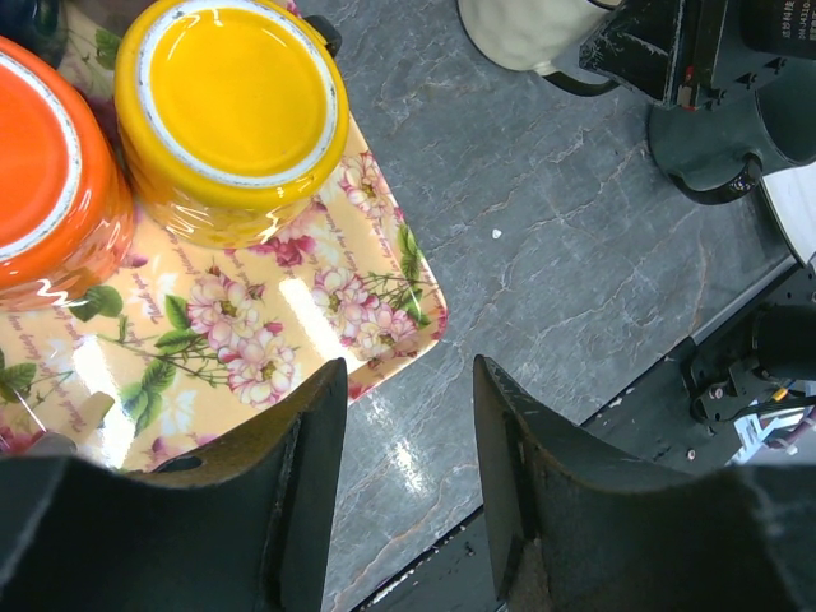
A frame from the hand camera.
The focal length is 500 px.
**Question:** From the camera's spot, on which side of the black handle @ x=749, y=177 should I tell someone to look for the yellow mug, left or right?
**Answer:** Left

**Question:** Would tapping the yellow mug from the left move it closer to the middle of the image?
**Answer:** Yes

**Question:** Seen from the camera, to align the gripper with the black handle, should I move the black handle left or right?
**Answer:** Left

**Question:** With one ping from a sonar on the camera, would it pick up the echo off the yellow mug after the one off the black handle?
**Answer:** No

